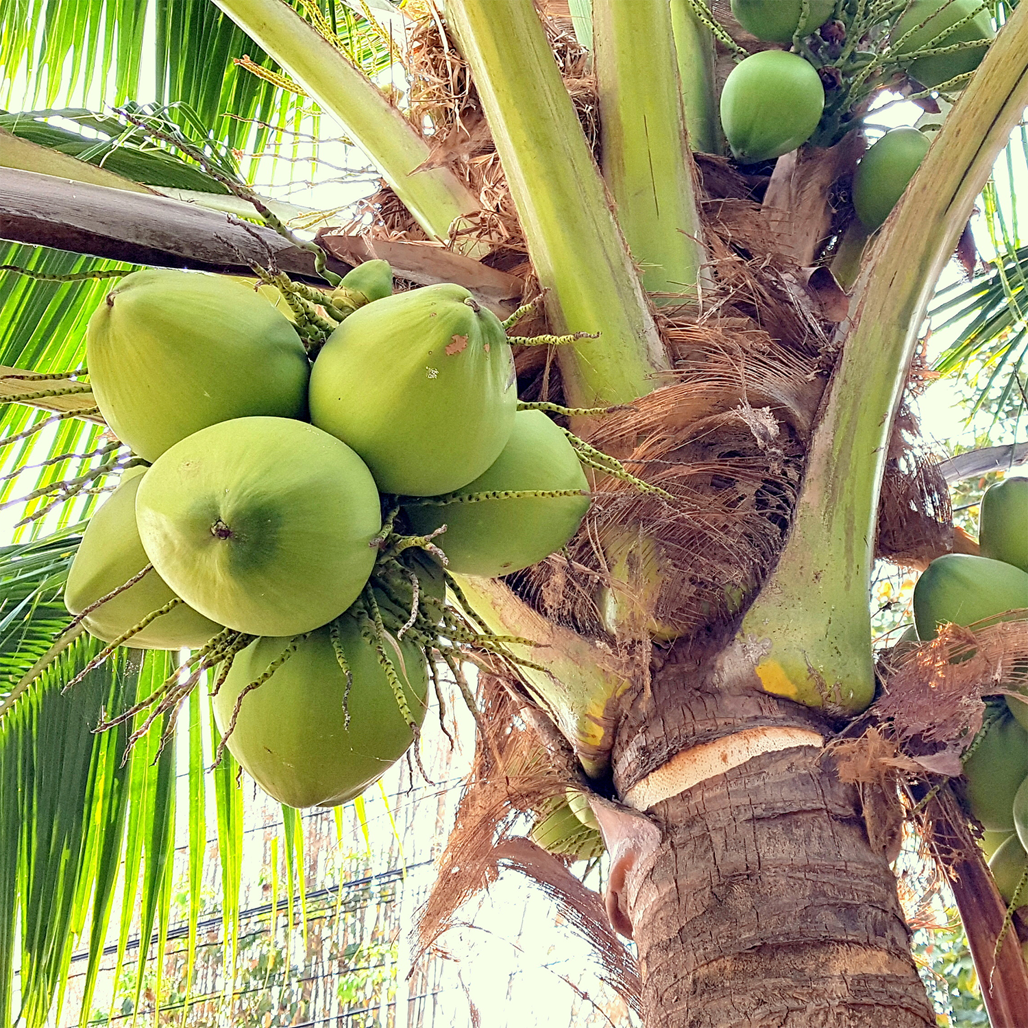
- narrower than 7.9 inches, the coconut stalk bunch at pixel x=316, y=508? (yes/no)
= No
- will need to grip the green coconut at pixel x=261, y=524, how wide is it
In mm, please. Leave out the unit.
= 199
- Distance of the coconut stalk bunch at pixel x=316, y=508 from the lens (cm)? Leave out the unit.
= 129.6
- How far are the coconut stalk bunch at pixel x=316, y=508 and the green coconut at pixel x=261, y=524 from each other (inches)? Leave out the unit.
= 1.9
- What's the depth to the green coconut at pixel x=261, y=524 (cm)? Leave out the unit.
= 127.3
